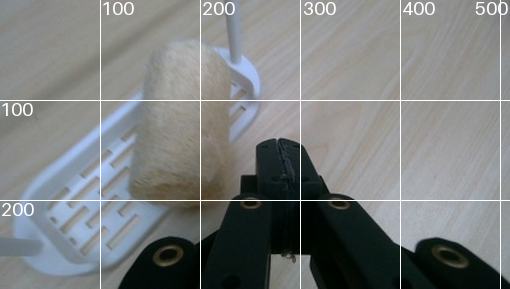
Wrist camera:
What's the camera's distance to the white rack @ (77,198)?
Approximately 15.4 centimetres
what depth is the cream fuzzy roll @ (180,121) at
Approximately 12.4 centimetres
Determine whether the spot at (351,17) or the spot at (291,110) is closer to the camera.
The spot at (291,110)
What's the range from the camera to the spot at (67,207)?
Approximately 15.2 centimetres
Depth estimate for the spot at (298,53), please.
Approximately 20.4 centimetres
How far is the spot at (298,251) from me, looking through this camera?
Approximately 7.9 centimetres
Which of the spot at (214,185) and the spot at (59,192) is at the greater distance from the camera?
The spot at (59,192)
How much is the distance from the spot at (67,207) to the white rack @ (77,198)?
Approximately 0.7 centimetres
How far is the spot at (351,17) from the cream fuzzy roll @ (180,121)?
Approximately 18.0 centimetres
